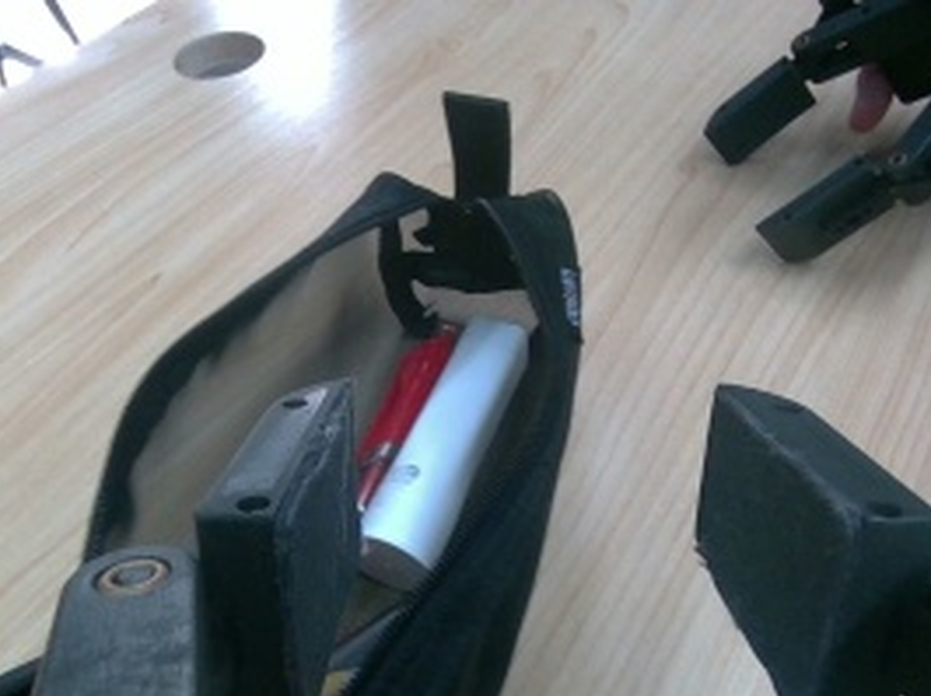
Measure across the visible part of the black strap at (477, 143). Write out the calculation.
True span: about 1.7 cm
Endpoints: (452, 147), (507, 140)
Span in the image = sqrt((507 - 452)^2 + (147 - 140)^2) = 55 px
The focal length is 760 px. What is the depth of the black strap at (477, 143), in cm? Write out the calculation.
Distance from the camera = focal length * true span / span in the image = 760 * 1.7 / 55 = 23.5 cm
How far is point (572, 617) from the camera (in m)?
0.207
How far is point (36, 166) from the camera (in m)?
0.356
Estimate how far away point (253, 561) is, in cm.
7.4
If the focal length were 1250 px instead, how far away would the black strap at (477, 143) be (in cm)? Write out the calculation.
Distance from the camera = focal length * true span / span in the image = 1250 * 1.7 / 55 = 38.6 cm
